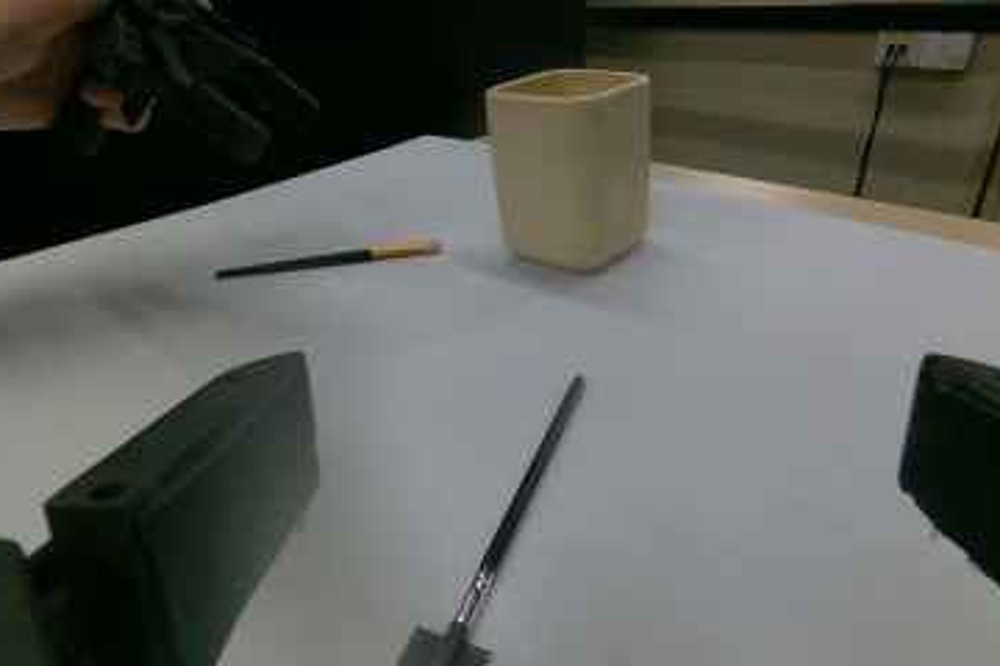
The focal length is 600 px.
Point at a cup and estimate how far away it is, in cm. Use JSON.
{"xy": [568, 115], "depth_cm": 32.9}
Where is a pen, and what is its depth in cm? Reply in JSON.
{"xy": [398, 251], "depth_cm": 43.1}
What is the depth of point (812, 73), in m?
1.379
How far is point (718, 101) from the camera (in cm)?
154.5
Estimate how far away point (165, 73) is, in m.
0.307
